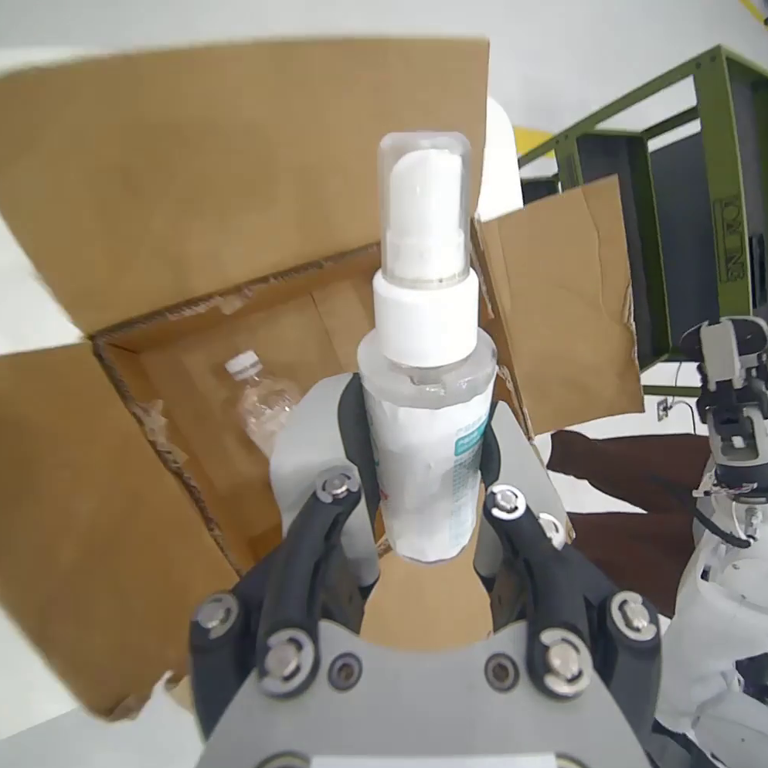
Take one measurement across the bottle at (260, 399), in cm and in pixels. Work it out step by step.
Real size ≈ 5.8 cm
Edges: (241, 416), (284, 380)
Size in pixels = √((284 - 241)² + (416 - 380)²) = 56 px
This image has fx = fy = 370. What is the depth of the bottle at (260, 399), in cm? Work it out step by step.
Depth = focal length · real size / size in pixels = 370 · 5.8 / 56 = 38.3 cm
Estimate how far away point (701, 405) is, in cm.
29.8
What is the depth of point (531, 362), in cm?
38.2
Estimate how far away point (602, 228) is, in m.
0.323
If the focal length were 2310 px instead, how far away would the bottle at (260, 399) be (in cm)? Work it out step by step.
Depth = focal length · real size / size in pixels = 2310 · 5.8 / 56 = 239.2 cm
